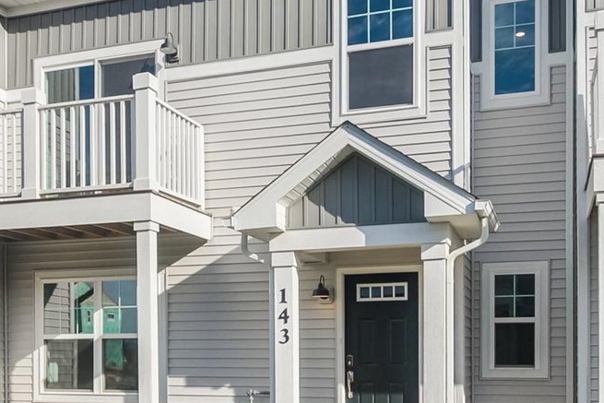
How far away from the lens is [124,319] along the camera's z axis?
10531 mm

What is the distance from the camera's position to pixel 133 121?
31.2 ft

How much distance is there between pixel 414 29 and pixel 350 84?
3.15 feet

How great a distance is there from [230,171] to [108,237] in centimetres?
182

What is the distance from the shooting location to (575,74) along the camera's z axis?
898 cm

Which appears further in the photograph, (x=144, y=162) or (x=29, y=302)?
(x=29, y=302)

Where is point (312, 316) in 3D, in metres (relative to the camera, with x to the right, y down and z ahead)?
(0.11, 1.34, 9.67)

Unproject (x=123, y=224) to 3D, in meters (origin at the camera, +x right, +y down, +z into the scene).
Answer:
(-2.03, 0.26, 9.33)

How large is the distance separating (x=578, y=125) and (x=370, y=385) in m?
3.63

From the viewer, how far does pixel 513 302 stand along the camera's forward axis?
9454 millimetres

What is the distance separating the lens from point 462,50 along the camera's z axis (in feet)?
30.9

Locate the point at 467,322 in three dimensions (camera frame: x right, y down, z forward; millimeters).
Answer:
(1841, 1352, 9394)

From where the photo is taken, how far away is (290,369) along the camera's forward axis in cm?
846

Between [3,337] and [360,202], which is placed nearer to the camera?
[360,202]

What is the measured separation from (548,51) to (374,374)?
13.7ft

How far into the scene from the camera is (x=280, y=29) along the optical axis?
1017 cm

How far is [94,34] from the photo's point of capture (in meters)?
11.0

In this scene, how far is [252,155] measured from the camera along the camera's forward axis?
10166 mm

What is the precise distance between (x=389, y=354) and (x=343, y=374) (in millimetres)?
571

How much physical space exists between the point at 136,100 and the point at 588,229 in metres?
5.02

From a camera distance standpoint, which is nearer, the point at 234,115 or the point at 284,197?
the point at 284,197
